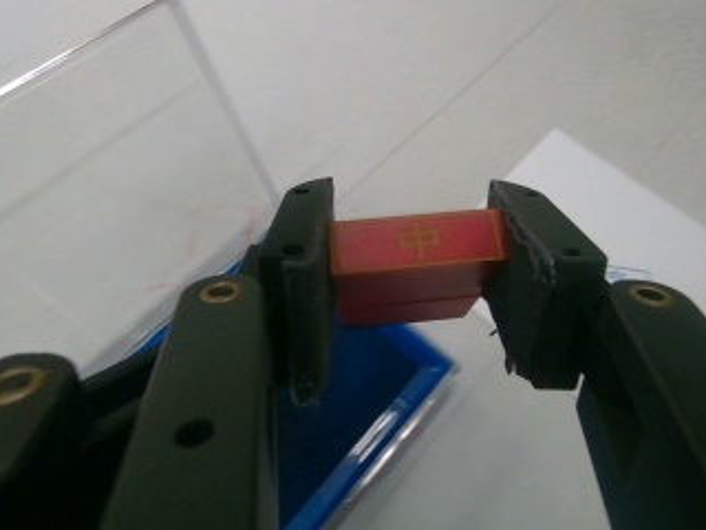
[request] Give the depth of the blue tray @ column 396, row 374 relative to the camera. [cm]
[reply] 16.2cm
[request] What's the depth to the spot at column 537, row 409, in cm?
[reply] 17.1cm
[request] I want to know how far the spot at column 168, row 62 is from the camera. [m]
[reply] 0.240m
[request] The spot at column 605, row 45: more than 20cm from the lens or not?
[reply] yep
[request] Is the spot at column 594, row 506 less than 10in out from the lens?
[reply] yep
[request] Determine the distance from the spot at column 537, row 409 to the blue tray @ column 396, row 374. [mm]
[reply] 55mm
